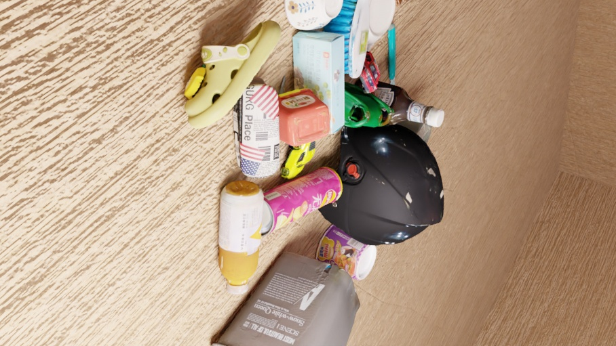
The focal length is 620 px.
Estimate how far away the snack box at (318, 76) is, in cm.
107.3
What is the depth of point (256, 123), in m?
0.928
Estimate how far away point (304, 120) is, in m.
0.977
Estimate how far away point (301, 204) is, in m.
1.085
